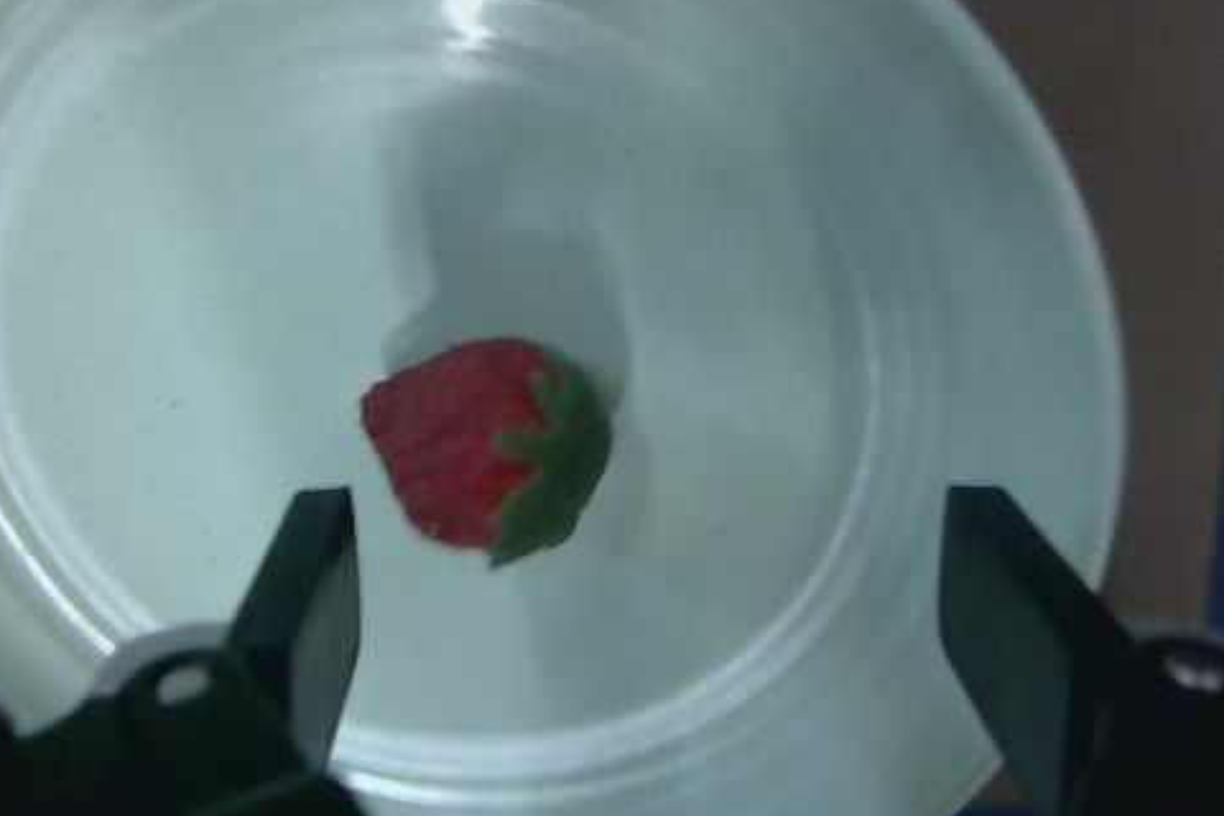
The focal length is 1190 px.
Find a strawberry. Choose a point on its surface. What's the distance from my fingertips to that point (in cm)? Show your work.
Where the fingertips would meet: at (649, 554), depth ≈ 15.9 cm
Strawberry: at (488, 434), depth ≈ 17.5 cm
Ahead = object depth - fingertip depth = 17.5 - 15.9 = 1.6 cm
Right of the fingertips ≈ -2.3 cm
Down from the fingertips ≈ -1.4 cm
Straight-line distance = √(ahead² + right² + down²) = √(1.6² + (-2.3)² + (-1.4)²) = 3.1 cm
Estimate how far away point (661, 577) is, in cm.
19.7
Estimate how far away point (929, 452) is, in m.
0.174
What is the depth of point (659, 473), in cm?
18.9
